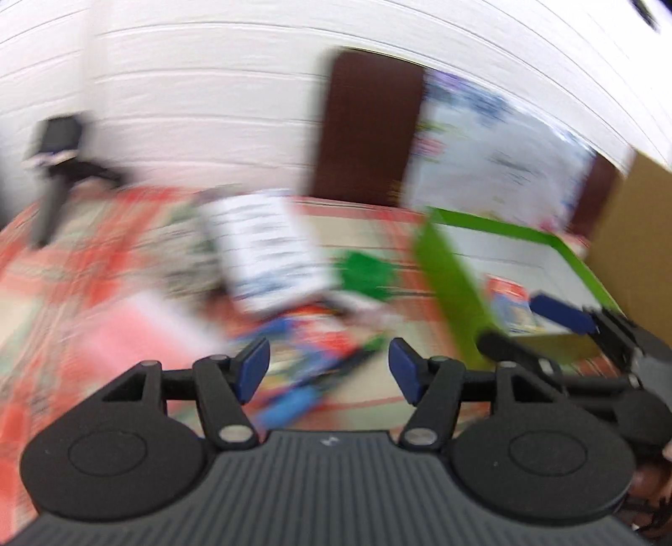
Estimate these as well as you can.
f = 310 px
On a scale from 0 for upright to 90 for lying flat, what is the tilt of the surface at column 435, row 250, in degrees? approximately 4 degrees
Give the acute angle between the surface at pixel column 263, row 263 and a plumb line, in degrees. approximately 66 degrees
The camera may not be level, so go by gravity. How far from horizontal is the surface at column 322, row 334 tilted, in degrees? approximately 2 degrees
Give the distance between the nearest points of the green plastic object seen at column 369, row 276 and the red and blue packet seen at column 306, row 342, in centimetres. approximately 3.1 centimetres
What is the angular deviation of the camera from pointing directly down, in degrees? approximately 52 degrees
